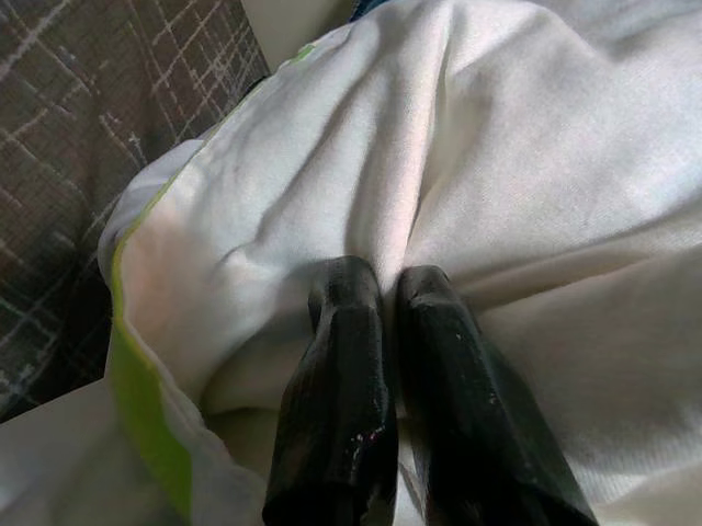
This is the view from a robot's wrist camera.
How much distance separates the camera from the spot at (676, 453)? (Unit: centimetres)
6.1 cm
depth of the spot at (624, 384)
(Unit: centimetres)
6.6 cm
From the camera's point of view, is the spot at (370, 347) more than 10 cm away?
No
